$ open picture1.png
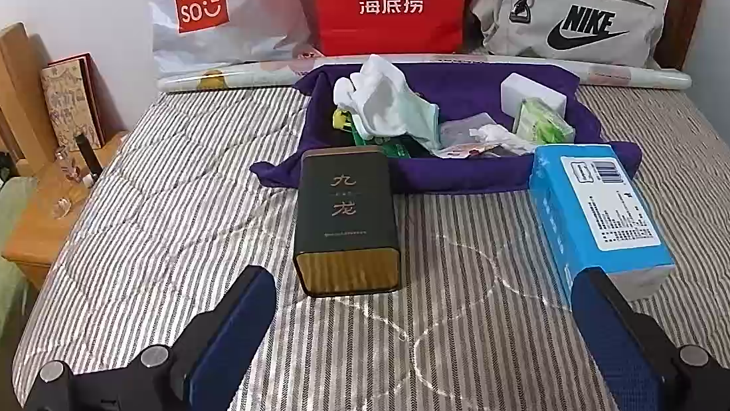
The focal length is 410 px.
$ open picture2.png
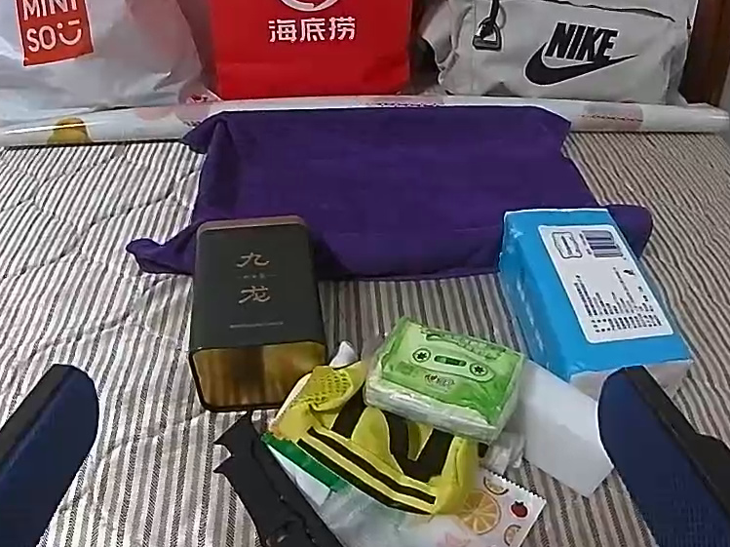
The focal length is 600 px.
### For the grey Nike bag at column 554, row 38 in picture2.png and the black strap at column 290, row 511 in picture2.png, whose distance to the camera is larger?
the grey Nike bag

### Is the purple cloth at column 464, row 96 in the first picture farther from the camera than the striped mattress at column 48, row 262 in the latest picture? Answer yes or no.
yes

